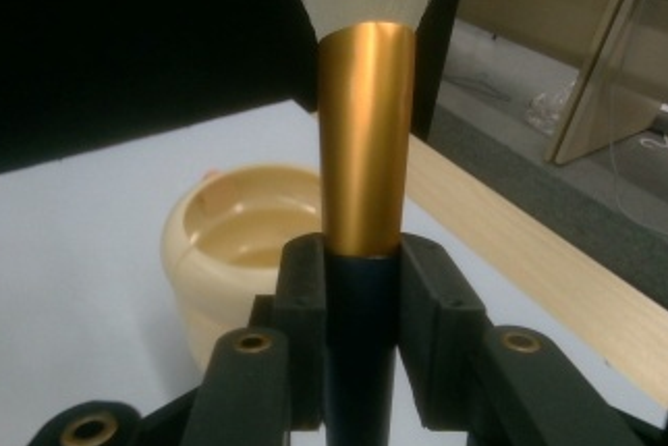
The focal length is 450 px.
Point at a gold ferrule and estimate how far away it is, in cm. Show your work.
Pixel: (368, 52)
Endpoints: (367, 23), (367, 256)
Size in the image = 256 - 23 = 233 px
Physical size ~ 4.2 cm
Distance = focal length * physical size / size in the image = 450 * 4.2 / 233 = 8.1 cm
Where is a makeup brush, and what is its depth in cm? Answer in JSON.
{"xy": [357, 177], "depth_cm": 8.3}
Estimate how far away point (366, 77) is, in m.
0.079
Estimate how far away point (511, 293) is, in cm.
31.2
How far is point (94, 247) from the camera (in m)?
0.339
